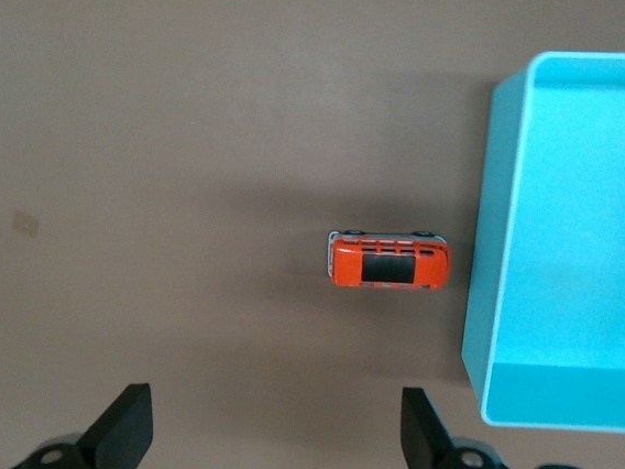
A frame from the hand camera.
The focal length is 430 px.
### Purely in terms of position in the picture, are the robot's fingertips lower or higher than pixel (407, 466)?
The robot's fingertips are higher in the picture.

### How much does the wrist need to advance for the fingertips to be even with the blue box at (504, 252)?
That'd be 18.1 centimetres.

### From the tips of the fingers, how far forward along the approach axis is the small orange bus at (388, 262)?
22.9 centimetres ahead.

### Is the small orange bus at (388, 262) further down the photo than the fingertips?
Nope.

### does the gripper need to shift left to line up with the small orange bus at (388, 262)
Nope

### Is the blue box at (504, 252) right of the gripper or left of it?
It's right for the blue box at (504, 252).

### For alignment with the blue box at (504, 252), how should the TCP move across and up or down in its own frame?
It's 17.0 centimetres to the right and 3.1 centimetres up.

